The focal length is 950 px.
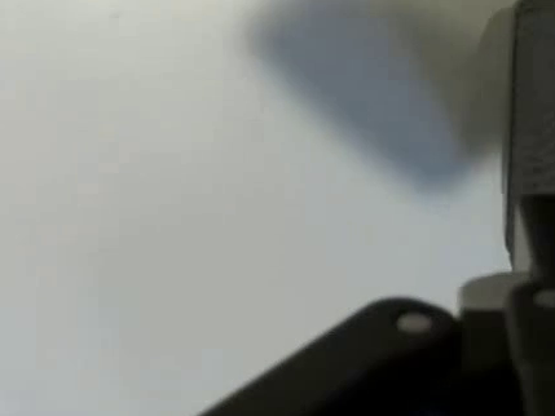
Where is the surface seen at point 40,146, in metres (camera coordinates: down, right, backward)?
(-0.016, -0.059, -0.248)

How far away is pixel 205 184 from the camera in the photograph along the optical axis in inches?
9.95

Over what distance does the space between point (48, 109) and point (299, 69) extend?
6.3 centimetres

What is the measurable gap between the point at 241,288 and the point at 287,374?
0.509ft

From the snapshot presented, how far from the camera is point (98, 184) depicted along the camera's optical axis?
25.3 centimetres

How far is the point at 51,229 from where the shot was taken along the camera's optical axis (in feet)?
0.848

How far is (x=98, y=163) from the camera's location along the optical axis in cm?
25.0

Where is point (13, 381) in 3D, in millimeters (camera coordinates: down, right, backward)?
(48, -73, -280)

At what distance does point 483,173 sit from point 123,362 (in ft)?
0.375

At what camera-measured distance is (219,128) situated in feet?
0.806

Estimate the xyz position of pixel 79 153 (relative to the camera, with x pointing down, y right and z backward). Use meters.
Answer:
(-0.014, -0.050, -0.249)

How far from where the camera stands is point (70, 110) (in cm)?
24.3

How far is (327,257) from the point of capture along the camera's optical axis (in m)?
0.263

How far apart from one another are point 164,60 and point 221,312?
0.074 m

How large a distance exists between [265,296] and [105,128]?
64 mm

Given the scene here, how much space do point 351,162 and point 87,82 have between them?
2.73 inches

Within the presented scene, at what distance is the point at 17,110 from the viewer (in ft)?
0.799

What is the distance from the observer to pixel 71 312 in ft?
0.886
